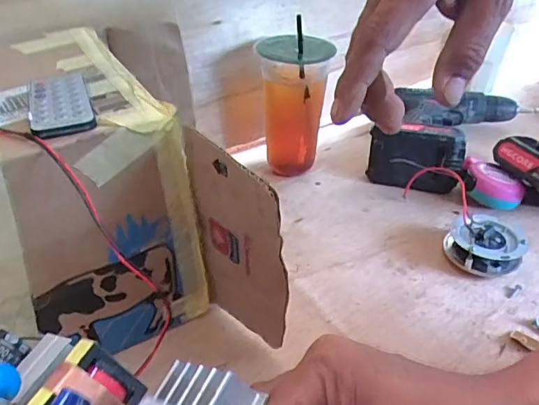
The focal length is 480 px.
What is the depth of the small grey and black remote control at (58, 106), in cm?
33.1
